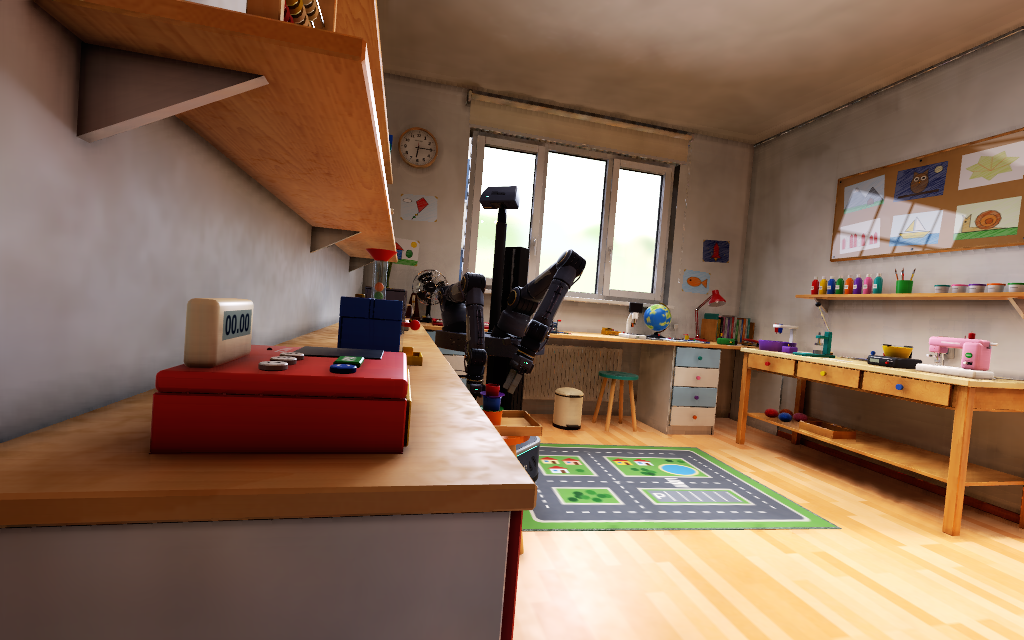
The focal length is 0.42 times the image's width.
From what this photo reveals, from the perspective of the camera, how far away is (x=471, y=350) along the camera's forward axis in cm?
175.3

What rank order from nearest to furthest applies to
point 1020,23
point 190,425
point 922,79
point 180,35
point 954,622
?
1. point 190,425
2. point 180,35
3. point 954,622
4. point 1020,23
5. point 922,79

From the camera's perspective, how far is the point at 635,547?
1719mm

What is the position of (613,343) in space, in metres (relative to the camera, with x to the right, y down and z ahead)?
(0.893, 0.207, 3.930)

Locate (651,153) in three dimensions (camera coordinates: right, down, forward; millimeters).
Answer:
(1204, -1438, 3859)

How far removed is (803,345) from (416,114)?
3522 mm

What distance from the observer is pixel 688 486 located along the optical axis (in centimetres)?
239.1

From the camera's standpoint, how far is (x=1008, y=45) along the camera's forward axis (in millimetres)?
2422

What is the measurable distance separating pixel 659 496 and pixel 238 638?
87.36 inches

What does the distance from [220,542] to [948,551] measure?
8.902ft

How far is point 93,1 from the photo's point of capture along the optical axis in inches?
14.30

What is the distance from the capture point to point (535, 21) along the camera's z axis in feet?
8.674

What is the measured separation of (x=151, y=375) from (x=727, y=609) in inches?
63.86

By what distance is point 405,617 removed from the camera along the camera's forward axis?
0.346 m

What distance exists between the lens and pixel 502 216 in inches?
83.47

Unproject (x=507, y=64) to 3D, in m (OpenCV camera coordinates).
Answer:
(-0.032, -1.793, 3.136)

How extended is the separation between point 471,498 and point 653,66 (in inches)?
133.63

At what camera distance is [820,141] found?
137.88 inches

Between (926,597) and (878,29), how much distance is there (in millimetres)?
2800

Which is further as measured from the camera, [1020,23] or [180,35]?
[1020,23]

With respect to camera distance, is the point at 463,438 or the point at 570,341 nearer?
the point at 463,438

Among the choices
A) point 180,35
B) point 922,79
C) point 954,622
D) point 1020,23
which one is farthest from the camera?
point 922,79
